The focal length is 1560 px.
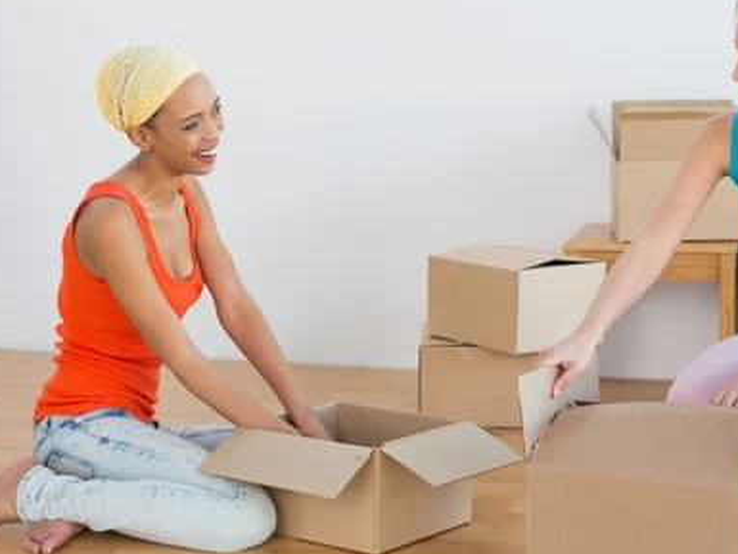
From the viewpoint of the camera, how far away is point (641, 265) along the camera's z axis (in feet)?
8.38

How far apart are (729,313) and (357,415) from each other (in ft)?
3.47

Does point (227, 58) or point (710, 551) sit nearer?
point (710, 551)

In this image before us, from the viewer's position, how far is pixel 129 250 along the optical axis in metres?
2.56

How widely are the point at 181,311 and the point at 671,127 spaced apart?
4.13ft

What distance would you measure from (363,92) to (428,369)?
86 centimetres

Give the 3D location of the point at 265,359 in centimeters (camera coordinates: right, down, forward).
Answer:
(-19, 15, 283)

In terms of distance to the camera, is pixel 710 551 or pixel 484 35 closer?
pixel 710 551

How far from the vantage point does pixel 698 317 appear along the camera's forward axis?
378cm

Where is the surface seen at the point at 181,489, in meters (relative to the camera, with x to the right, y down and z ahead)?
(-0.31, 0.35, 2.55)

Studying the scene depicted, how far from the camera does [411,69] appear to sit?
3865 mm

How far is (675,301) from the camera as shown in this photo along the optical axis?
3776mm

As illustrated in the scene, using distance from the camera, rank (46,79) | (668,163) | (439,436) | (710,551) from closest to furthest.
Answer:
(710,551)
(439,436)
(668,163)
(46,79)

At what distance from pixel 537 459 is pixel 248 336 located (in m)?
0.79

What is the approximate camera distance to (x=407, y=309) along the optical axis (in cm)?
397

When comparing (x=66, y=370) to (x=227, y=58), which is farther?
(x=227, y=58)

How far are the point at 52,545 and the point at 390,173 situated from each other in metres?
1.65

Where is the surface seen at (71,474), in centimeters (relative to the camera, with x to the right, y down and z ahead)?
(-50, 33, 265)

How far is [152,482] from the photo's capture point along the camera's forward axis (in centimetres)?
256

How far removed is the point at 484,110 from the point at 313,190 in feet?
1.60

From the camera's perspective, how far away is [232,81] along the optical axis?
13.1 feet

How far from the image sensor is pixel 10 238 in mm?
4224

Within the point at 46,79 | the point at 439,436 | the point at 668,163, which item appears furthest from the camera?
the point at 46,79
